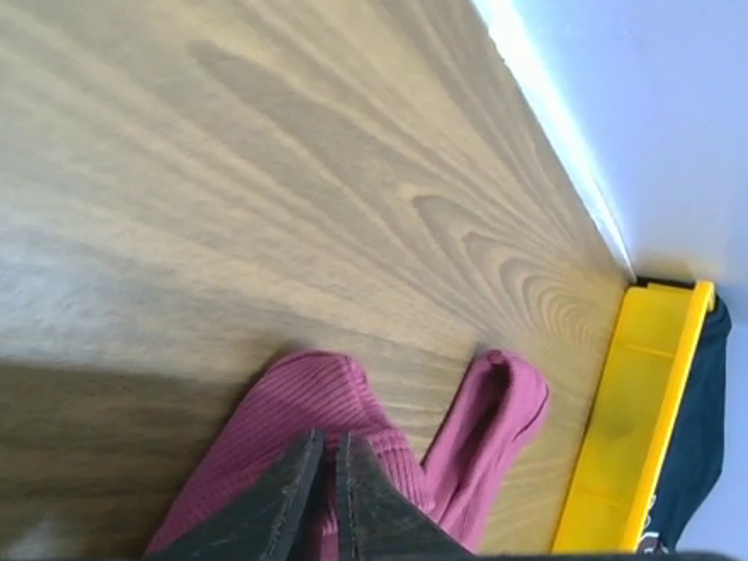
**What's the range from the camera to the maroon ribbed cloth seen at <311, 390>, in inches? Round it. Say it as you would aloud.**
Six inches

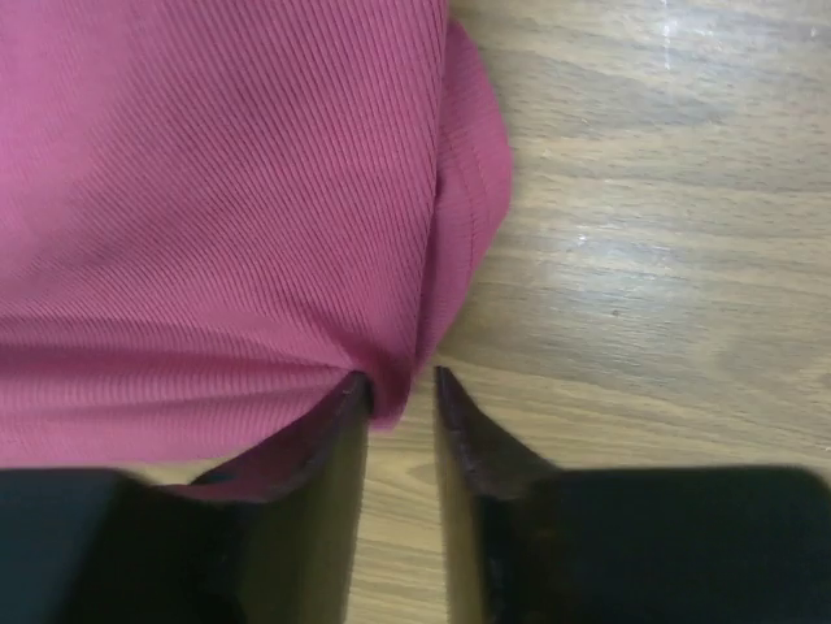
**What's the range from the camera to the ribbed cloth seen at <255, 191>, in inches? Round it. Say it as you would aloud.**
Five inches

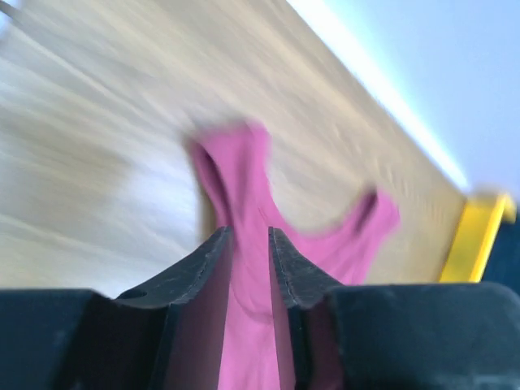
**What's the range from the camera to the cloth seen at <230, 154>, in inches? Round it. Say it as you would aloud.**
Eleven inches

